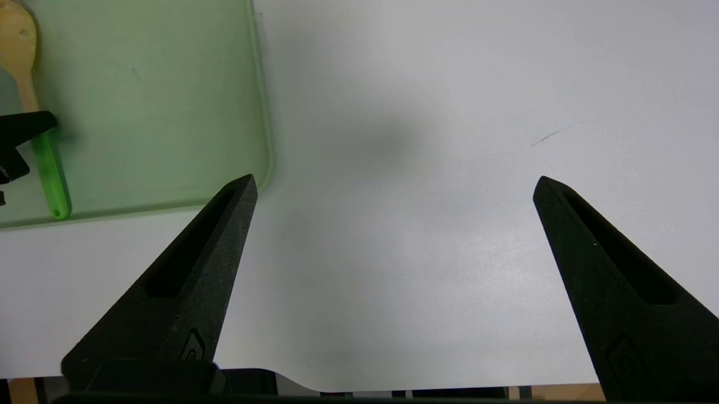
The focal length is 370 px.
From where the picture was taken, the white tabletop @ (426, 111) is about 0.266 m away.
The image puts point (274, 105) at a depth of 0.279 m.
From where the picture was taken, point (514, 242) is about 0.270 m away.
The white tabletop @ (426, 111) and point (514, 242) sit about 0.116 m from each other.
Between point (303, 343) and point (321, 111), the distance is 0.189 m.
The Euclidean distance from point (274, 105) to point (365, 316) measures 0.181 m.
